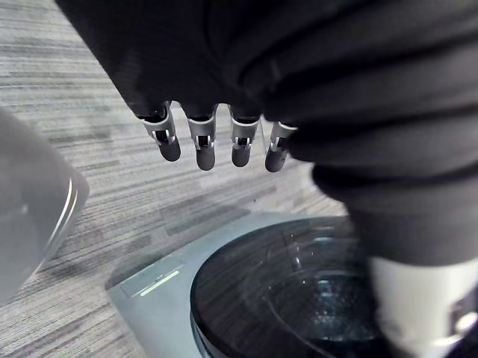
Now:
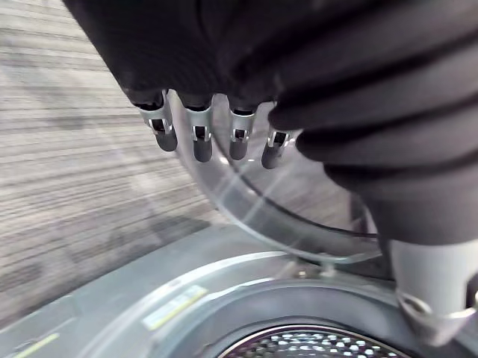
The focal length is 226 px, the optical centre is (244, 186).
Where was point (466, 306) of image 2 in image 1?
on the gripper
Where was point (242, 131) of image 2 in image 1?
on the gripper
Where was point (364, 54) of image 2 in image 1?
on the gripper
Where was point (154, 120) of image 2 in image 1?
on the gripper
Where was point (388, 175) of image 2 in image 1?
on the gripper
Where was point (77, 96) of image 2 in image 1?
hidden
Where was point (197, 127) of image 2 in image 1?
on the gripper
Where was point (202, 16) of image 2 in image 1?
on the gripper
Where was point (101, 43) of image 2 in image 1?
on the gripper
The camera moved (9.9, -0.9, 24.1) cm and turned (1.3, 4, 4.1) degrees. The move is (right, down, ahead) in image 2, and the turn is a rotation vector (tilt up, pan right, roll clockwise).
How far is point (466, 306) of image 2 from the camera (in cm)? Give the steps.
Match in image 1: it moves with the camera, so can't triangulate
Depth ≈ 9.2 cm
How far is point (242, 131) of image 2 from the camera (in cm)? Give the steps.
Match in image 1: it moves with the camera, so can't triangulate
Depth ≈ 14.6 cm
